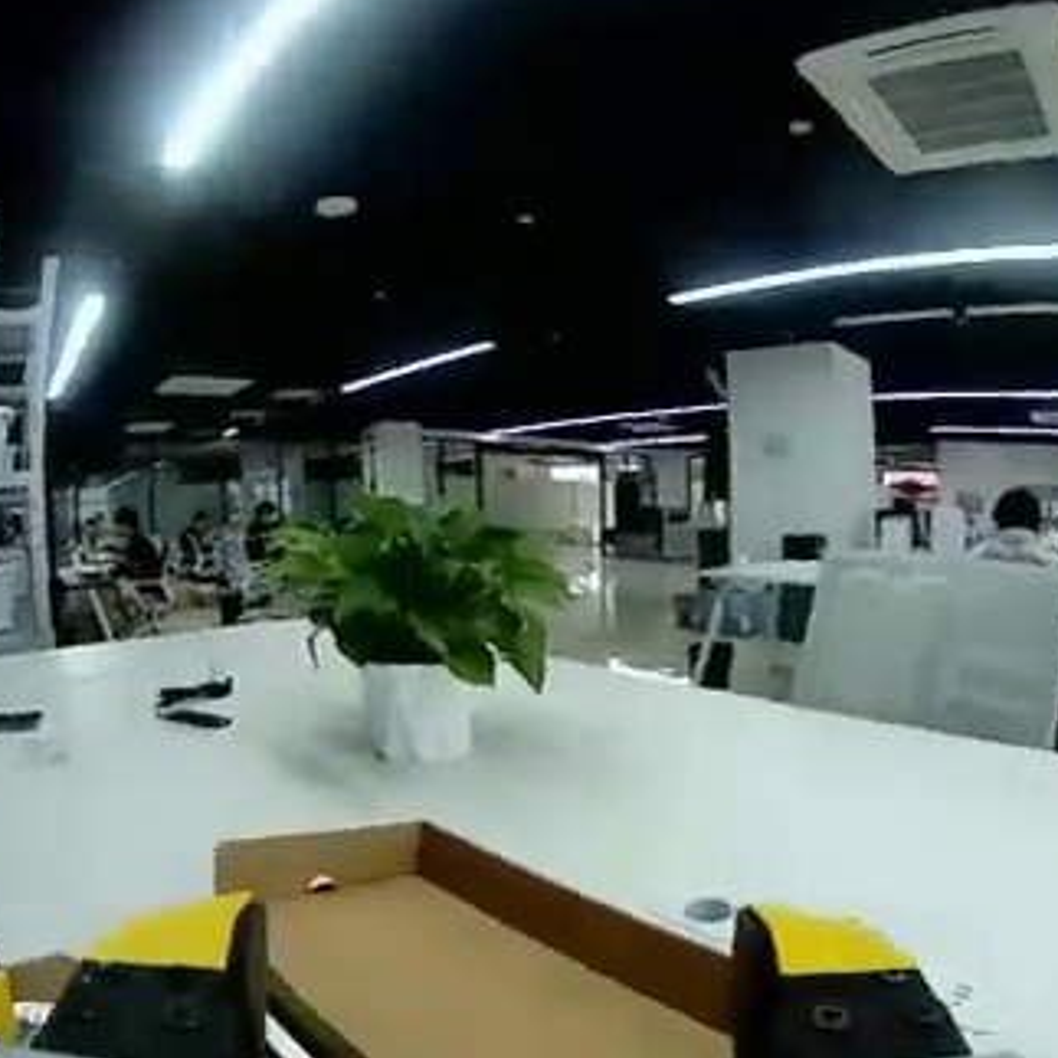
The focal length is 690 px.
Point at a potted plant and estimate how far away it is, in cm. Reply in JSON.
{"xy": [434, 597], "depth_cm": 78.3}
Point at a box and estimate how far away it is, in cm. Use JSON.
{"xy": [522, 1046], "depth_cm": 26.0}
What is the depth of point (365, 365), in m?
5.27
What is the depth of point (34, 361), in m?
1.85
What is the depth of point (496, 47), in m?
1.79
